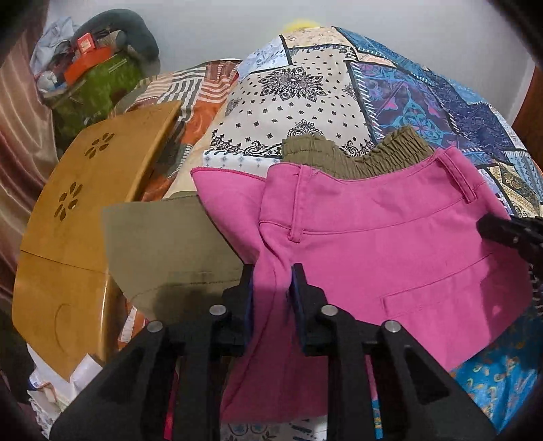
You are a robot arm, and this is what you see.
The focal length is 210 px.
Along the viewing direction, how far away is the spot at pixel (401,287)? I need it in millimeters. Close to 98 millimeters.
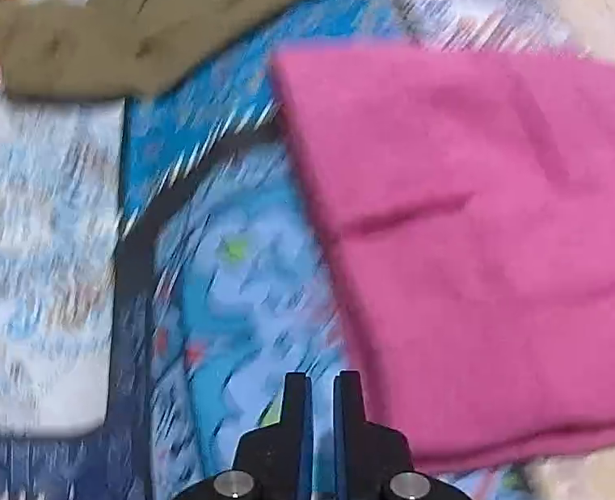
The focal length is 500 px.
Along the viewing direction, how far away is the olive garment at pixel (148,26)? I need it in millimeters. Close to 420 millimeters.
